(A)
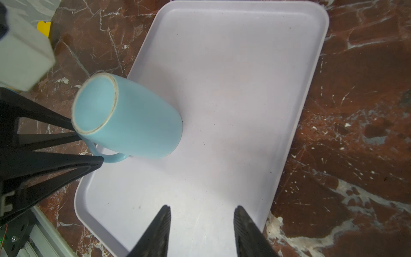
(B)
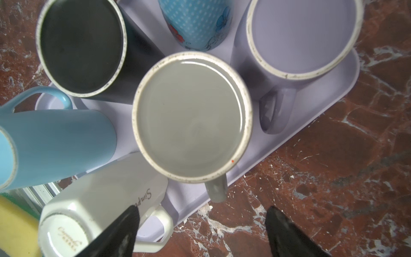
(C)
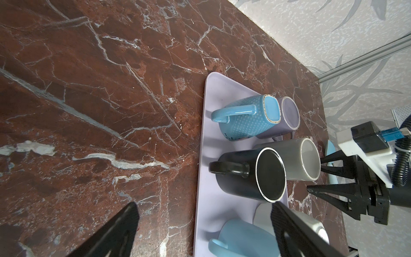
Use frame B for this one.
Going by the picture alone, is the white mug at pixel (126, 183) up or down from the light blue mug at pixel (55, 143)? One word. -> down
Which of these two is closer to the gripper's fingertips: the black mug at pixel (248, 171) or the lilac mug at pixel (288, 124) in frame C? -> black mug
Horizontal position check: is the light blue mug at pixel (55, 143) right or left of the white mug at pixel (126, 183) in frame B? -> left
